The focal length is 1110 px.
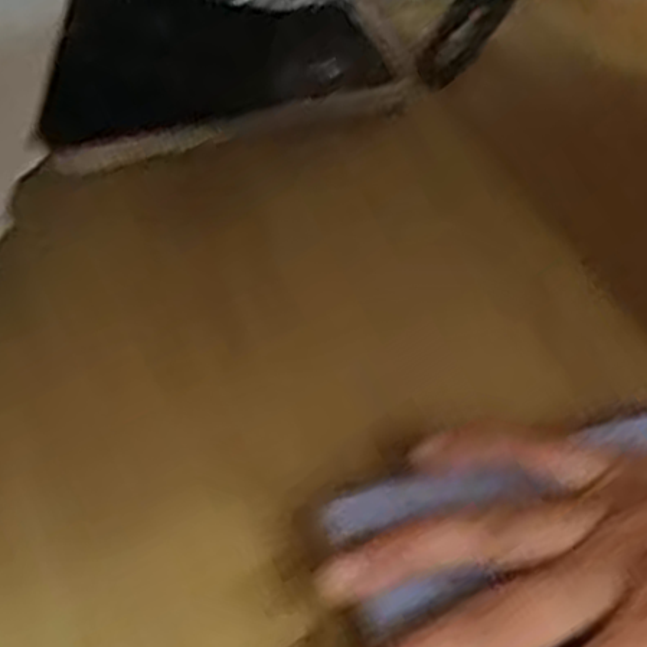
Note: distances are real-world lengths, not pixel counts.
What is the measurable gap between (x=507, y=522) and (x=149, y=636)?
0.326 ft

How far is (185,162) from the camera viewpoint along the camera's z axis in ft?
1.390

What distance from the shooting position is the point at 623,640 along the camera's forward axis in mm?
244

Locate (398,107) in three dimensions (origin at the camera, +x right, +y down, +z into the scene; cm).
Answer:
(3.1, -9.1, 46.1)

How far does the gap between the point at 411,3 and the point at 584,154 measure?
0.350ft

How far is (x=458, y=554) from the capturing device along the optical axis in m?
0.271

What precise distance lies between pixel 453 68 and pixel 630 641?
0.298m

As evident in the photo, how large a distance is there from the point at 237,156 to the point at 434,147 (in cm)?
9.2

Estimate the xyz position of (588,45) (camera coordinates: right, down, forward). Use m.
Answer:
(0.122, -0.128, 0.503)

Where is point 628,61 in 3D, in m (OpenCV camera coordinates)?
(0.140, -0.120, 0.502)

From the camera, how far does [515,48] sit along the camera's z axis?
496 millimetres

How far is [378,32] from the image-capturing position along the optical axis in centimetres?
51.0

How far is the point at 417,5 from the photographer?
1.673 ft

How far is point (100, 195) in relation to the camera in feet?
1.322

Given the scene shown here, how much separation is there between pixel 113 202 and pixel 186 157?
0.119 feet

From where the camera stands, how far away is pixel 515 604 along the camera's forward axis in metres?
0.256

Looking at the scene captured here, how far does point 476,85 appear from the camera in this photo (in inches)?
18.90
